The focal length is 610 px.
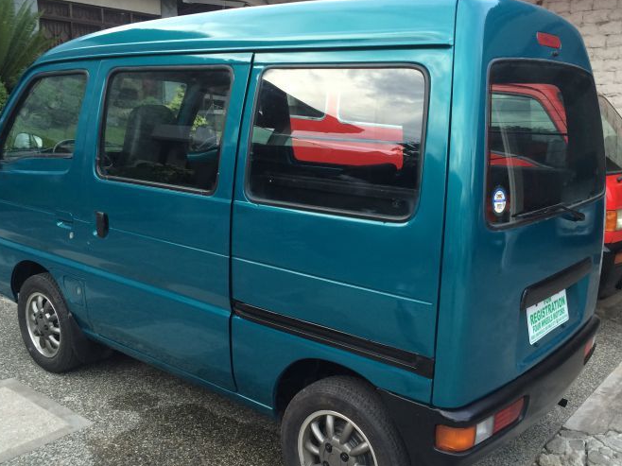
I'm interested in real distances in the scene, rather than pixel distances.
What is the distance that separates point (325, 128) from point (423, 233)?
62cm

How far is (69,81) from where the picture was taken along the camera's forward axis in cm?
361

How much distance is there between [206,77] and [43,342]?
7.27ft

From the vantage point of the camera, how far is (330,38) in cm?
237

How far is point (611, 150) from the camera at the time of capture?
4.85m

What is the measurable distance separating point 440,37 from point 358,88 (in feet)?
1.20

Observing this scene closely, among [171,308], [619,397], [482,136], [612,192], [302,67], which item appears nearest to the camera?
[482,136]

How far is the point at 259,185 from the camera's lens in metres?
2.58

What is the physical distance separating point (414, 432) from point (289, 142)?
1.23 m

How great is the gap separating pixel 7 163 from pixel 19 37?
24.5 feet

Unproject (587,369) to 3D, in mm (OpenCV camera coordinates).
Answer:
(1861, 916, 4088)

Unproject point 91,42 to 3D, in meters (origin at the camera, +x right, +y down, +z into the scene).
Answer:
(-1.24, -1.07, 3.48)

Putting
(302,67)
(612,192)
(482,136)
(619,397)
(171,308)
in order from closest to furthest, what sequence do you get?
1. (482,136)
2. (302,67)
3. (171,308)
4. (619,397)
5. (612,192)

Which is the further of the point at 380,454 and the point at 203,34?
the point at 203,34

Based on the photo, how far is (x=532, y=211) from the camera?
7.68 ft

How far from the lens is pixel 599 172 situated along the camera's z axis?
2.98 meters

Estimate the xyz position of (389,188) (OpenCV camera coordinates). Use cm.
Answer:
(29, -16, 221)

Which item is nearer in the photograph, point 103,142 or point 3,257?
point 103,142

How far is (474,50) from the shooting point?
6.71ft

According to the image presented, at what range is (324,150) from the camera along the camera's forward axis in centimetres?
241

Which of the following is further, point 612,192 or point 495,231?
point 612,192

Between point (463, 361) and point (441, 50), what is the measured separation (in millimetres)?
1062

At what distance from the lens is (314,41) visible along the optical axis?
241 centimetres
